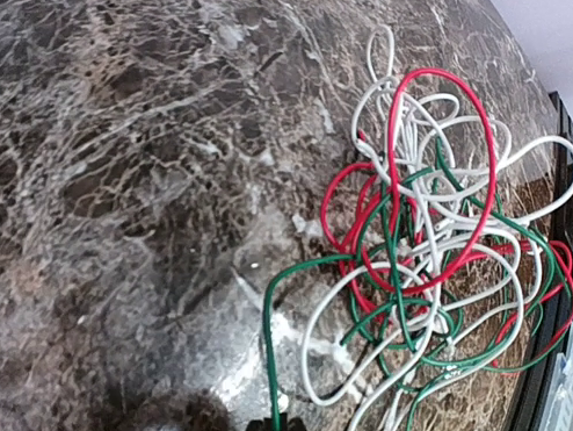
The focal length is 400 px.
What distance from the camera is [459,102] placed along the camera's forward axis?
0.24 metres

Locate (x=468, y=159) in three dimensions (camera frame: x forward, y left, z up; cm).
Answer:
(22.3, -11.0, 3.4)

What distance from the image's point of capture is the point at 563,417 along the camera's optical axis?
238mm

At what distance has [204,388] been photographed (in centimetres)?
10.2

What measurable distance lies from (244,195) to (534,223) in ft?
0.83

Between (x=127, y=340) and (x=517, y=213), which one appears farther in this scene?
(x=517, y=213)

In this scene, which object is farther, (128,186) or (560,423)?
(560,423)

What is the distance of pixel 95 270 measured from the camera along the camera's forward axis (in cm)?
9.4

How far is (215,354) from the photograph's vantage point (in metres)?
0.11

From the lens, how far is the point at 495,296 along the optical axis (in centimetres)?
20.5

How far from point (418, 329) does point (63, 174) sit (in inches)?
5.38

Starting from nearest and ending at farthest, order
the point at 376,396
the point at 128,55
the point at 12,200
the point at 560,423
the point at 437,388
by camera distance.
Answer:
1. the point at 12,200
2. the point at 128,55
3. the point at 376,396
4. the point at 437,388
5. the point at 560,423

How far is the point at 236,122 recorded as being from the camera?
0.13 m

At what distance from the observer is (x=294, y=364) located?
0.395 ft

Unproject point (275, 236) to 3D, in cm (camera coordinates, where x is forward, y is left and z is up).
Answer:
(12.9, 0.4, -0.7)

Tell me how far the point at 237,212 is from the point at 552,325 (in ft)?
0.90

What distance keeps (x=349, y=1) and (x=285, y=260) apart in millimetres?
153
